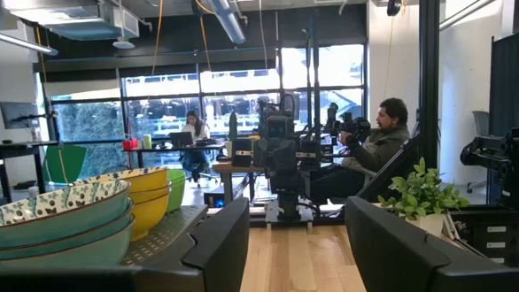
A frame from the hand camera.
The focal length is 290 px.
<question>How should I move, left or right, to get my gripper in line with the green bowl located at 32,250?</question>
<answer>left</answer>
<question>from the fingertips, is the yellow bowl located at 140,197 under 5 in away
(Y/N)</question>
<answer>N</answer>
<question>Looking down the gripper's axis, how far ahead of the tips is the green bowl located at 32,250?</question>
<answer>2.7 in</answer>
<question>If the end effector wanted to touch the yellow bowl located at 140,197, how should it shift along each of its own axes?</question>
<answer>left by 6.5 in, down by 3.8 in and forward by 7.9 in</answer>
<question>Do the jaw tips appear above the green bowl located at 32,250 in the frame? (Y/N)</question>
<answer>Y</answer>
